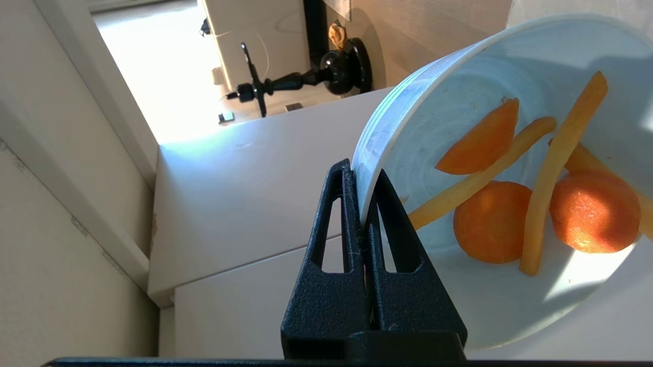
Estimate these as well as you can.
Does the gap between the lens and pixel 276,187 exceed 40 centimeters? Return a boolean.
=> True
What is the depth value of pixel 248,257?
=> Approximately 0.44 meters.
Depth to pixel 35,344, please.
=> Roughly 0.25 meters.
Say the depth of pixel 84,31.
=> The depth is 0.46 meters.
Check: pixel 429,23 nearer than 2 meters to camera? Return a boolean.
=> True
